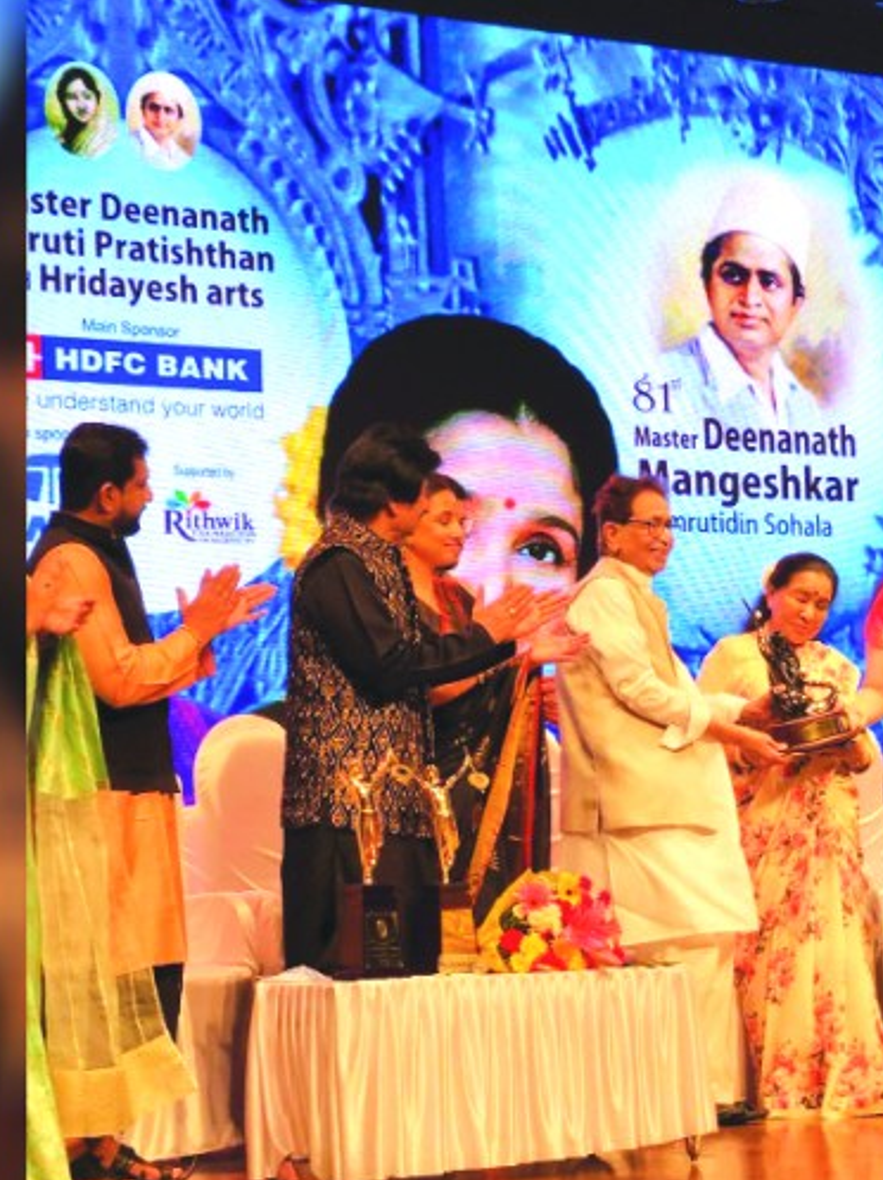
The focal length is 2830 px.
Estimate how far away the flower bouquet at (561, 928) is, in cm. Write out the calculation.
Endpoints: (476, 932), (621, 932)
Physical span ≈ 31.1 cm
Apparent span = 621 - 476 = 145 px
Distance = focal length · physical span / apparent span = 2830 · 31.1 / 145 = 607.0 cm
